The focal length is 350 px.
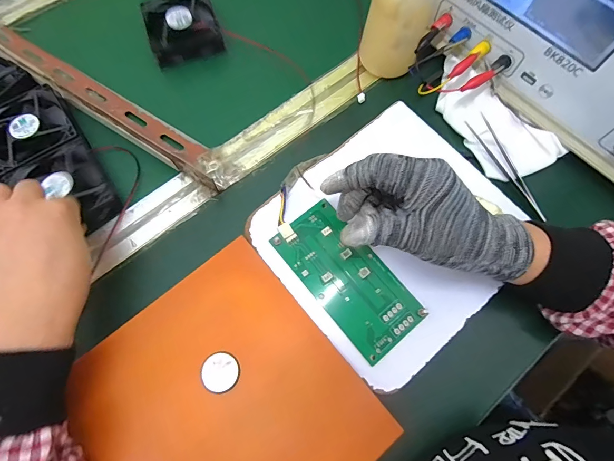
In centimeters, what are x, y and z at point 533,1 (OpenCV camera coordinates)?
(19.2, -19.4, 29.6)

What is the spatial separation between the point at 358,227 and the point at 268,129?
177mm

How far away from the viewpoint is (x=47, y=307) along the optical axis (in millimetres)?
228

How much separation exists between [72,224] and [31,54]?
11.13 inches

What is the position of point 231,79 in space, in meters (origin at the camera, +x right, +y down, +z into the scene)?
(-0.093, -0.186, 0.430)

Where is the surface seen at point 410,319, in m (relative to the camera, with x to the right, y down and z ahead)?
(0.086, 0.074, 0.290)

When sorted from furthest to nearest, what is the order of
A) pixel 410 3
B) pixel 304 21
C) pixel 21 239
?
pixel 304 21 → pixel 410 3 → pixel 21 239

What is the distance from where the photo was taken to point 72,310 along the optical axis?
9.62 inches

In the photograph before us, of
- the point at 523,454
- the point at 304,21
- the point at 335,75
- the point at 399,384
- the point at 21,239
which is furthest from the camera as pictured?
the point at 304,21

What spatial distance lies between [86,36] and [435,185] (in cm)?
49.0

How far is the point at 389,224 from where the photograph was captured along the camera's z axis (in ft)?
0.836

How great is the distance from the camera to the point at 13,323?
217 mm

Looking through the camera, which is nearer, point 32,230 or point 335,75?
point 32,230

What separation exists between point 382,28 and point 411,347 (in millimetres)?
299

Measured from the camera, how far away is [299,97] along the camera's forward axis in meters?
0.383

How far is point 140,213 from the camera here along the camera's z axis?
0.340 metres

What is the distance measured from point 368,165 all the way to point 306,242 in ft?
0.300

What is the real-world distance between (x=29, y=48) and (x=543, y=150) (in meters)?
0.574

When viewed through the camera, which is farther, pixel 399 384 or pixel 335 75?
pixel 335 75

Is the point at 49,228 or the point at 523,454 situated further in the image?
the point at 49,228

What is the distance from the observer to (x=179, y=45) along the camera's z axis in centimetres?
38.8

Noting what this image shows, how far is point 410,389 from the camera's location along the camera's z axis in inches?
12.17

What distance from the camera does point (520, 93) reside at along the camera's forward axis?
1.153 feet
